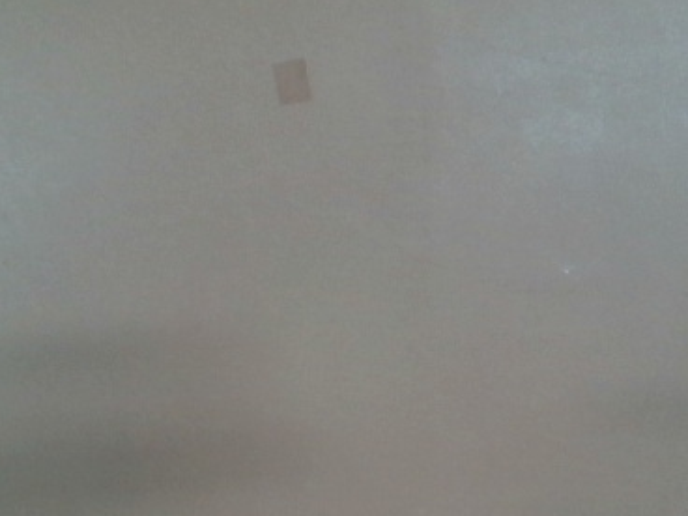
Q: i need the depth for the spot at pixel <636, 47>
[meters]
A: 0.517
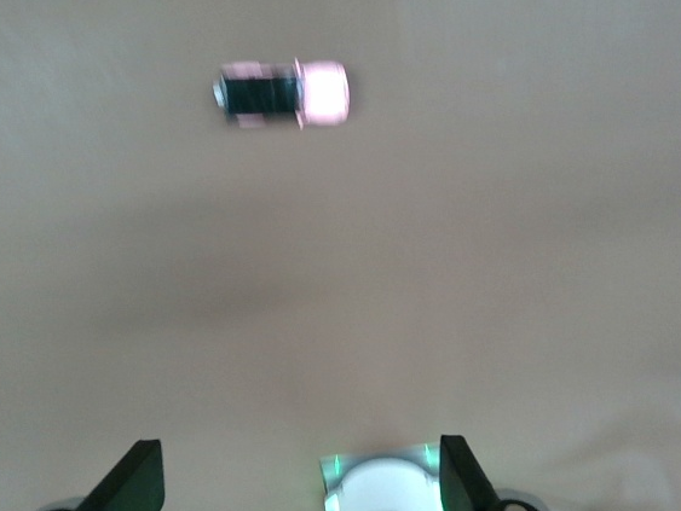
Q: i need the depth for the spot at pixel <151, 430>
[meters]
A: 0.650
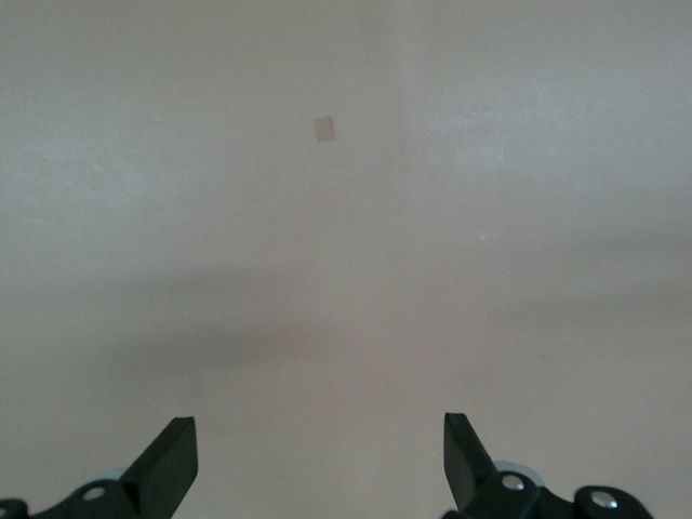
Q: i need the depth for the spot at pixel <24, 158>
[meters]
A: 0.510
